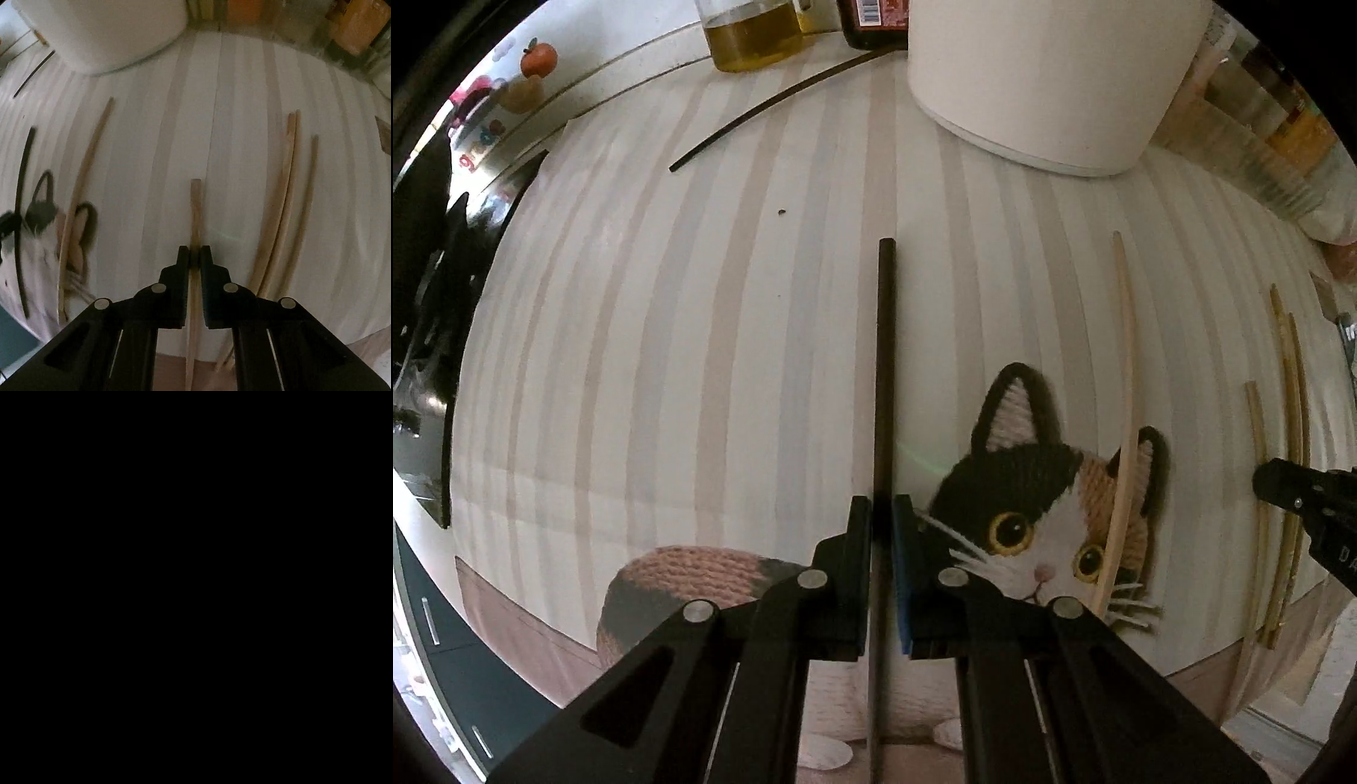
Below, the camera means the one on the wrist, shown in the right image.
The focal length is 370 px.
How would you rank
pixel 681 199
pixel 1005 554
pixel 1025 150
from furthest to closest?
1. pixel 681 199
2. pixel 1025 150
3. pixel 1005 554

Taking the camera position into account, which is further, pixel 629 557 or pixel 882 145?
pixel 882 145

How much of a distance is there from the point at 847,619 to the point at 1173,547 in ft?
0.497

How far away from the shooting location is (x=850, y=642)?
0.060 meters

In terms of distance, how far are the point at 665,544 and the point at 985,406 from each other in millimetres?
143

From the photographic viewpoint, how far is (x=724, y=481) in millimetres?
135

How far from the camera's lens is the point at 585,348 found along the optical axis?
0.152m

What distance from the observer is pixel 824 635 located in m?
0.061

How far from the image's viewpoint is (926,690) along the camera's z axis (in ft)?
0.375

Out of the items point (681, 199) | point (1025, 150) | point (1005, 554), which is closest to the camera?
point (1005, 554)

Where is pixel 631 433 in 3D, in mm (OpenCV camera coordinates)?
(-113, 12, 142)

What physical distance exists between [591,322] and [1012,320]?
215 millimetres

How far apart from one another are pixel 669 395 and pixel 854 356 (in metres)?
0.084

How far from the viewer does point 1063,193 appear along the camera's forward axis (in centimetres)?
15.3

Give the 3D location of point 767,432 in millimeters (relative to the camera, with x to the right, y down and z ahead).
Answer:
(-44, 10, 138)

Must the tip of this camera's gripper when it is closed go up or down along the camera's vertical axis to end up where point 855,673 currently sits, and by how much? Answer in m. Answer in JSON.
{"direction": "down", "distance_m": 0.069}

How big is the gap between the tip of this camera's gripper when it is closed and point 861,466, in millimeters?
15

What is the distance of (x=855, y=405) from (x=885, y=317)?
37 millimetres

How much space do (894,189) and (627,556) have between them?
21.4 centimetres

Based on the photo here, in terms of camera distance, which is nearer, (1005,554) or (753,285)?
(1005,554)

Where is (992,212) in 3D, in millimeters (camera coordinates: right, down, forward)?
(53, -92, 152)

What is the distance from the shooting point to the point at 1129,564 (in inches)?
4.72

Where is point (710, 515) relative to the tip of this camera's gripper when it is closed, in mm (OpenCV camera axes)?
(-67, 8, 2)

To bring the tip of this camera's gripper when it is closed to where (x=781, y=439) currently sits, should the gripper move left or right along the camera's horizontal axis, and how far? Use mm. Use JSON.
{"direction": "left", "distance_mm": 37}

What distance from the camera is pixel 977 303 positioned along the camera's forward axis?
144mm

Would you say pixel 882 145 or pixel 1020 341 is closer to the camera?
pixel 1020 341

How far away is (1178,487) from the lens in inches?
4.92
